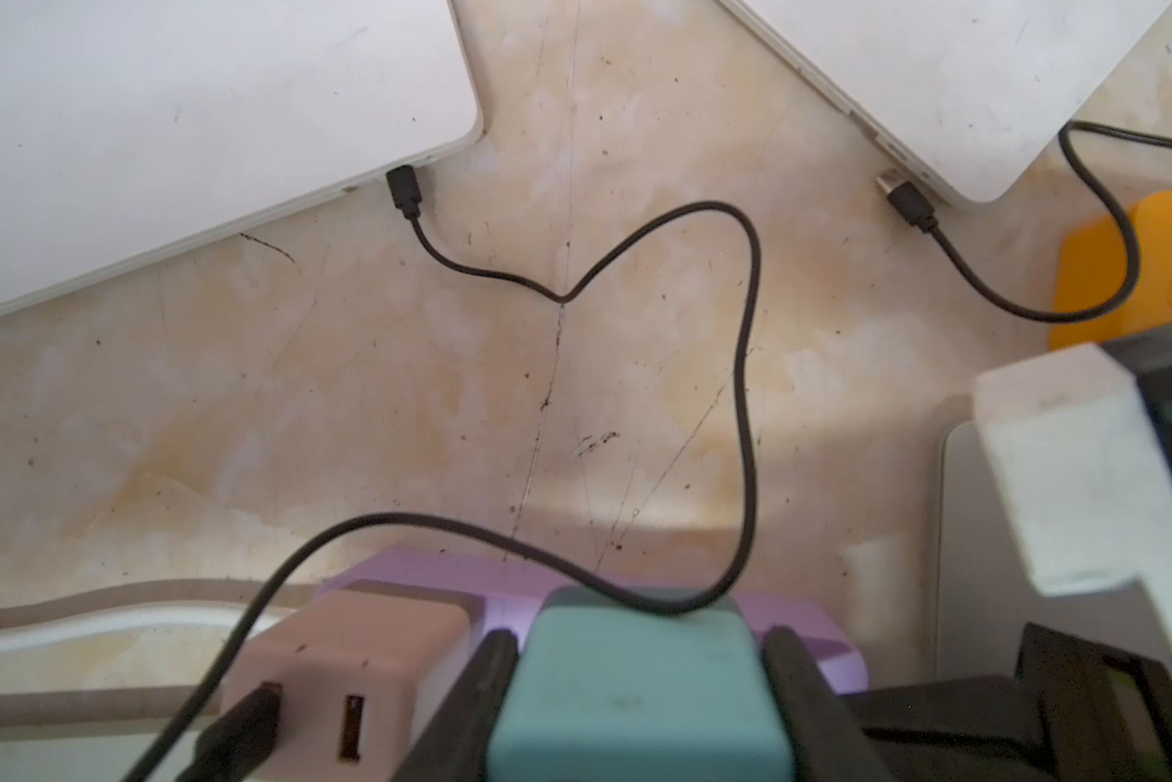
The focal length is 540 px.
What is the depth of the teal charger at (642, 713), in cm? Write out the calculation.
True span ≈ 3.8 cm
Opposite edges: (500, 713), (778, 713)
Apparent span = 778 - 500 = 278 px
Depth = focal length × true span / apparent span = 540 × 3.8 / 278 = 7.4 cm
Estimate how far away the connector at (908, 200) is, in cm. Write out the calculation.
True span ≈ 2.5 cm
Opposite edges: (884, 173), (933, 228)
Apparent span = √((933 - 884)² + (228 - 173)²) = 74 px
Depth = focal length × true span / apparent span = 540 × 2.5 / 74 = 18.2 cm
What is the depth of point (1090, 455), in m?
0.080
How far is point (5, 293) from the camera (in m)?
0.186
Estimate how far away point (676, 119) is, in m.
0.196
